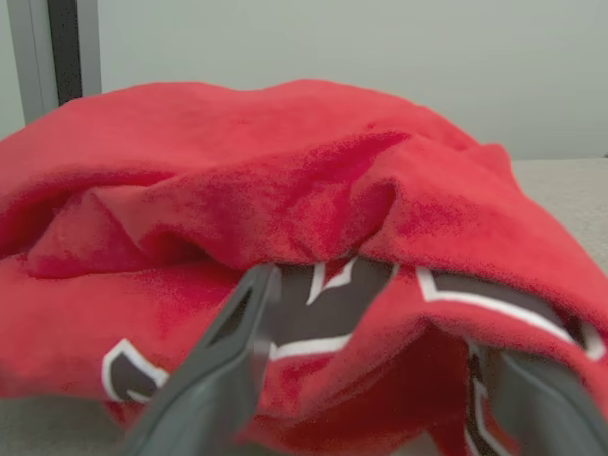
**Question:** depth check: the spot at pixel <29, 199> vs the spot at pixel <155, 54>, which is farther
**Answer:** The spot at pixel <155, 54>.

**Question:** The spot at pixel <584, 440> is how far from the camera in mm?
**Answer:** ~59mm.

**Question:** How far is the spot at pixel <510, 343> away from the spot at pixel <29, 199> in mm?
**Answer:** ~139mm.

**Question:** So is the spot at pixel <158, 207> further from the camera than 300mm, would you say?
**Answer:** Nope.

